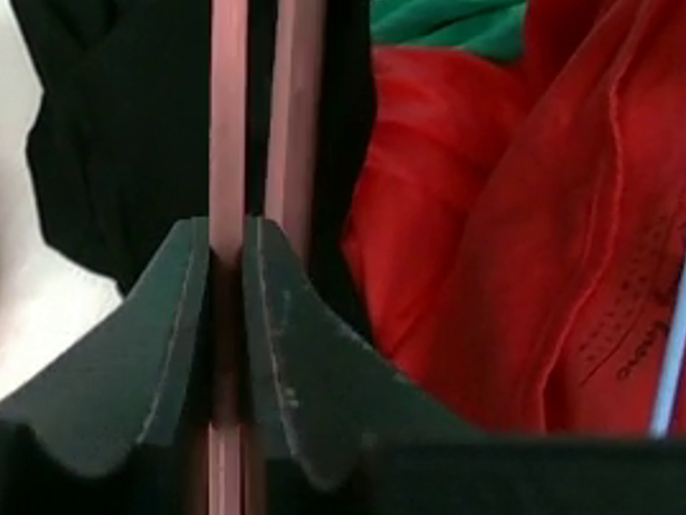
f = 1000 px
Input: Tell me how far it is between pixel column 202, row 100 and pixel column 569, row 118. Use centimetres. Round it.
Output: 19 centimetres
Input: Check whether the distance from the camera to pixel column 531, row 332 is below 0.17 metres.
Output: No
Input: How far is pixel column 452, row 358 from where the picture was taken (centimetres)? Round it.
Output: 37 centimetres
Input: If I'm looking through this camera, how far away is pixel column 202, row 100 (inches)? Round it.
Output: 18 inches
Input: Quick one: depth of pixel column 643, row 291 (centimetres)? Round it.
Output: 30 centimetres
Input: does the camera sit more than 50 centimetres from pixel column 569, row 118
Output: No
